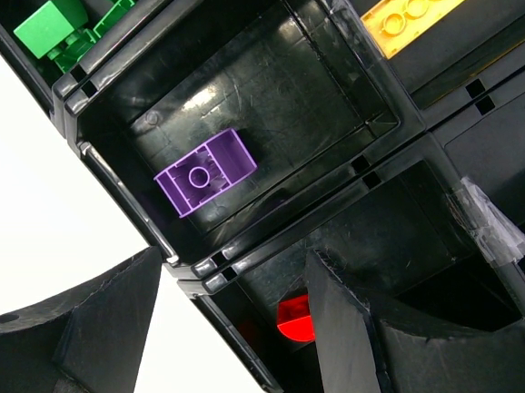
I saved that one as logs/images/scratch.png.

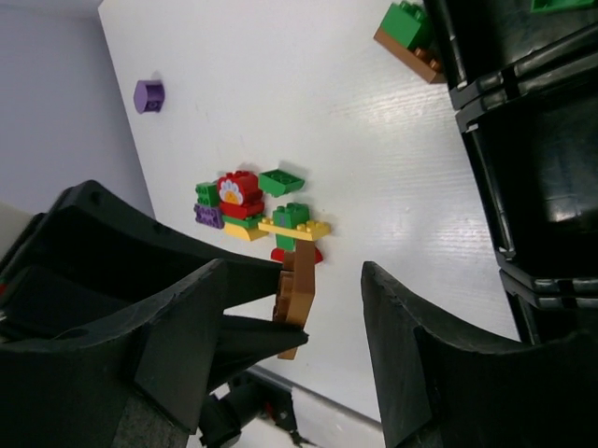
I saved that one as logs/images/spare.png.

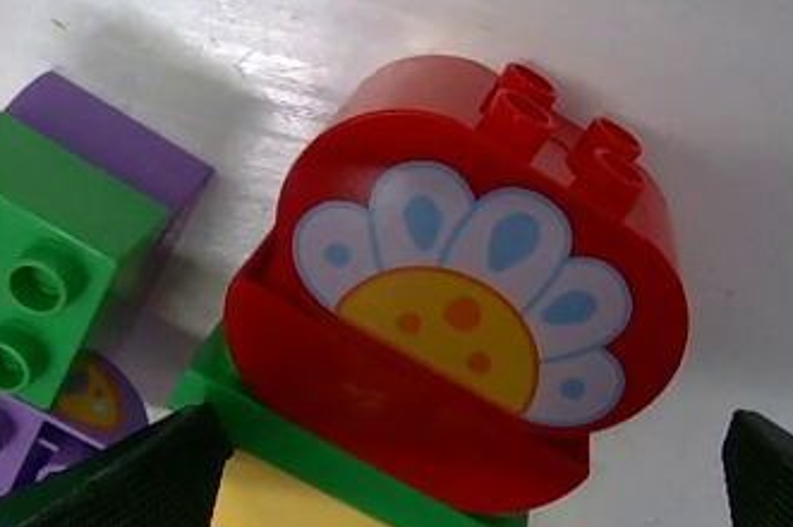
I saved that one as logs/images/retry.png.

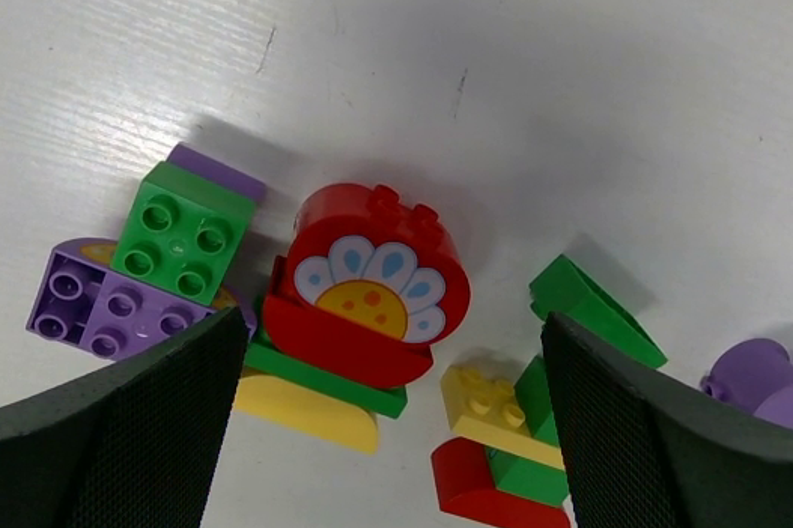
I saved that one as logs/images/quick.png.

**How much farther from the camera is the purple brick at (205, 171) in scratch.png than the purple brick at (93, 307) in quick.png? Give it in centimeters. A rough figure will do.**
4 cm.

